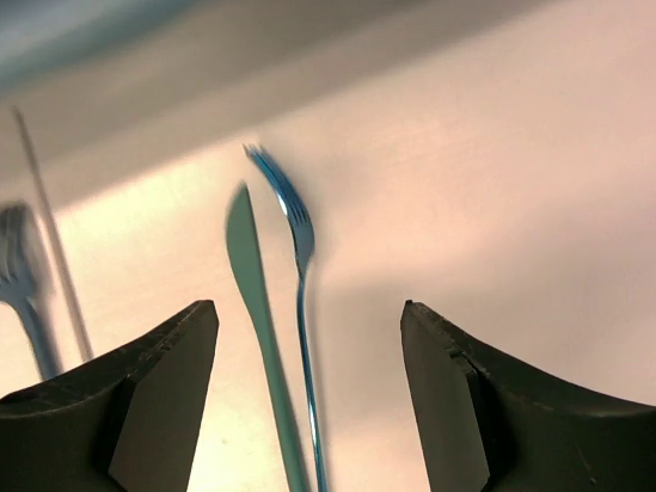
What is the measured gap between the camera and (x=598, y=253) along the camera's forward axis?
0.721 feet

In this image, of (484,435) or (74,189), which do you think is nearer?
(484,435)

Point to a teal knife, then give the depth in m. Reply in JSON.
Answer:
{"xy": [263, 320], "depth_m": 0.224}

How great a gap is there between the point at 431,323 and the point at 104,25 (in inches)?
7.64

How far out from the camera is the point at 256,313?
0.734 ft

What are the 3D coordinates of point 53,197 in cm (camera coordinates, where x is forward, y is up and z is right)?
(21.9, 2.3, -13.2)

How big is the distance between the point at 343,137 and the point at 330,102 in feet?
0.056

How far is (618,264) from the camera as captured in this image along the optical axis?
220 mm

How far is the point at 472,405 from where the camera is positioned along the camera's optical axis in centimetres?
8.4

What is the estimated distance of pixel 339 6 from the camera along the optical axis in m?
0.210

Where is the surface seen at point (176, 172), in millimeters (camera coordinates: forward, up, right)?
(218, 34, -71)

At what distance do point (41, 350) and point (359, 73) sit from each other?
0.666 feet

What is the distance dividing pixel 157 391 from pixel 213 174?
0.139 meters

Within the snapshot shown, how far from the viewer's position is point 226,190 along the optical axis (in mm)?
218

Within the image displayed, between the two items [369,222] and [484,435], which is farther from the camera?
[369,222]

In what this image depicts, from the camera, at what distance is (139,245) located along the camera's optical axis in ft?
0.726

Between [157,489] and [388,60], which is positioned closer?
[157,489]

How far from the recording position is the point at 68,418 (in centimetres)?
6.1

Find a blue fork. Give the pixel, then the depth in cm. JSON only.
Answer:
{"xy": [302, 234], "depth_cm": 21.9}
